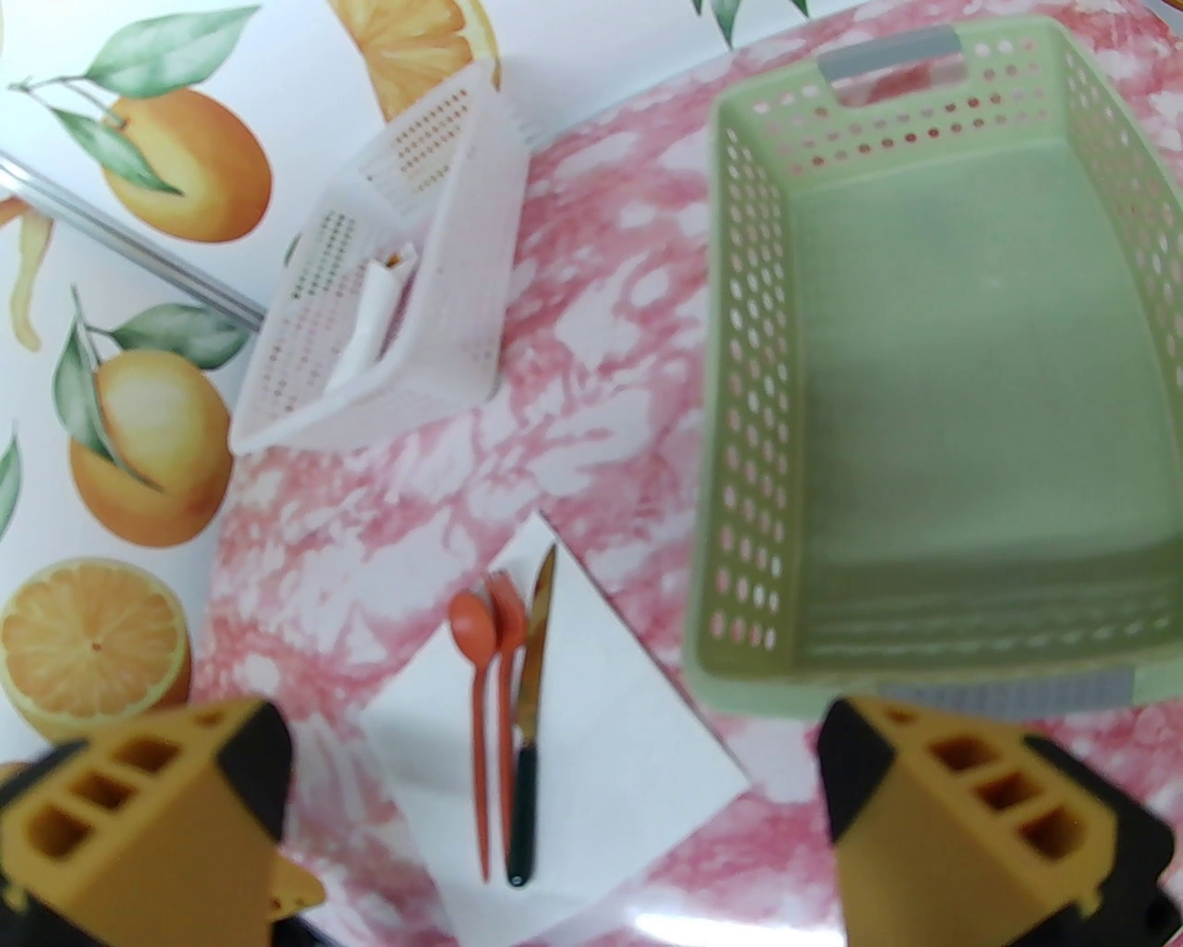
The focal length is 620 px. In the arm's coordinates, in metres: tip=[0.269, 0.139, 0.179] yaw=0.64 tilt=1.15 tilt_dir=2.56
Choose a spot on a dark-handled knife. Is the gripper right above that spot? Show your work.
Dark-handled knife: pixel (519, 863)
Where the gripper would land: (830, 746)
Gap right in the image: about -0.161 m
Gap up in the image: about -0.051 m
Image right, in the arm's axes = (cos(yaw), sin(yaw)) = (cos(0.64), sin(0.64)) = (0.802, 0.597)
Image up, in the arm's axes = (-sin(yaw), cos(yaw)) = (-0.597, 0.802)
Move = gap right * image right + gap up * image up = -0.161 * (0.802, 0.597) + (-0.051) * (-0.597, 0.802) = (-0.099, -0.137) m
Goal = tip + move = (0.269, 0.139) + (-0.099, -0.137) = (0.170, 0.002) m
Length of the move = sqrt((-0.099)^2 + (-0.137)^2) = 0.169 m
Lined up (within 0.02 m)? 0.169 >= 0.02, so no
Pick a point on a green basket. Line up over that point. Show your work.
Green basket: pixel (943, 501)
Where the gripper would land: (830, 746)
Gap right in the image: about 0.066 m
Gap up in the image: about 0.088 m
Image right, in the arm's axes = (cos(yaw), sin(yaw)) = (cos(0.64), sin(0.64)) = (0.802, 0.597)
Image up, in the arm's axes = (-sin(yaw), cos(yaw)) = (-0.597, 0.802)
Move = gap right * image right + gap up * image up = 0.066 * (0.802, 0.597) + 0.088 * (-0.597, 0.802) = (0.000, 0.110) m
Goal = tip + move = (0.269, 0.139) + (0.000, 0.110) = (0.269, 0.249) m
Length of the move = sqrt(0.000^2 + 0.110^2) = 0.110 m
Lined up to begin with (within 0.02 m)? 0.110 >= 0.02, so no
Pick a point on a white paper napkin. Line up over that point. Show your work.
White paper napkin: pixel (630, 770)
Where the gripper would land: (830, 746)
Gap right in the image: about -0.097 m
Gap up in the image: about 0.001 m
Image right, in the arm's axes = (cos(yaw), sin(yaw)) = (cos(0.64), sin(0.64)) = (0.802, 0.597)
Image up, in the arm's axes = (-sin(yaw), cos(yaw)) = (-0.597, 0.802)
Move = gap right * image right + gap up * image up = -0.097 * (0.802, 0.597) + 0.001 * (-0.597, 0.802) = (-0.078, -0.057) m
Goal = tip + move = (0.269, 0.139) + (-0.078, -0.057) = (0.191, 0.082) m
Length of the move = sqrt((-0.078)^2 + (-0.057)^2) = 0.097 m
Lined up to begin with (within 0.02 m)? 0.097 >= 0.02, so no
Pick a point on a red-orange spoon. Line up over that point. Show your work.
Red-orange spoon: pixel (474, 633)
Where the gripper would land: (830, 746)
Gap right in the image: about -0.183 m
Gap up in the image: about 0.082 m
Image right, in the arm's axes = (cos(yaw), sin(yaw)) = (cos(0.64), sin(0.64)) = (0.802, 0.597)
Image up, in the arm's axes = (-sin(yaw), cos(yaw)) = (-0.597, 0.802)
Move = gap right * image right + gap up * image up = -0.183 * (0.802, 0.597) + 0.082 * (-0.597, 0.802) = (-0.196, -0.043) m
Goal = tip + move = (0.269, 0.139) + (-0.196, -0.043) = (0.073, 0.096) m
Length of the move = sqrt((-0.196)^2 + (-0.043)^2) = 0.201 m
Lined up to begin with (within 0.02 m)? 0.201 >= 0.02, so no
